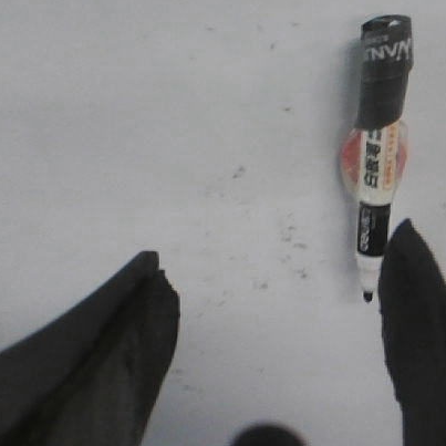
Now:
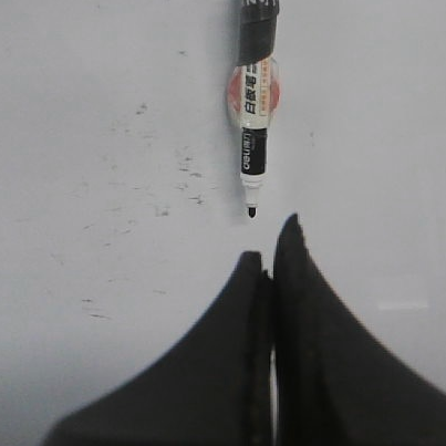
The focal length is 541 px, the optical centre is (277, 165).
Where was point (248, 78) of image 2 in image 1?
[370, 145]
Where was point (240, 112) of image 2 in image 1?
[358, 183]
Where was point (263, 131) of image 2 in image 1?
[387, 207]
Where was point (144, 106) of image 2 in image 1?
[242, 169]
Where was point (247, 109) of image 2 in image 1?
[367, 181]
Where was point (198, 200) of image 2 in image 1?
[302, 274]
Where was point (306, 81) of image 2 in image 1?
[439, 141]
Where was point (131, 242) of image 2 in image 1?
[225, 316]
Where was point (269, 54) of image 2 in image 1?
[398, 118]
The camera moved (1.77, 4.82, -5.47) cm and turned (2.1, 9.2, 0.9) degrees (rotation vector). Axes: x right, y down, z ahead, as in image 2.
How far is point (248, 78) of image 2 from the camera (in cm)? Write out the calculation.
Same point in image 1: (370, 145)
Lens distortion: small
With the camera's turn undone = (370, 145) rotated by (-2.1, -9.2, -0.9) degrees = (282, 164)
Disparity in y = 164 - 78 = 86 px
Pixels from centre = 164 - 165 = -1 px
Depth = (focal length * move down - pixels from centre * move ahead) / disparity = (541 * 4.82 - (-1) * (-5.47)) / 86 = (2607.62 - 5.47) / 86 = 2602.15 / 86 = 30.3 cm
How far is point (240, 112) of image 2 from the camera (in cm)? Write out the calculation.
Same point in image 1: (358, 183)
Lens distortion: small
With the camera's turn undone = (358, 183) rotated by (-2.1, -9.2, -0.9) degrees = (271, 202)
Disparity in y = 202 - 112 = 90 px
Pixels from centre = 202 - 165 = 37 px
Depth = (focal length * move down - pixels from centre * move ahead) / disparity = (541 * 4.82 - 37 * (-5.47)) / 90 = (2607.62 - (-202.39)) / 90 = 2810.01 / 90 = 31.2 cm
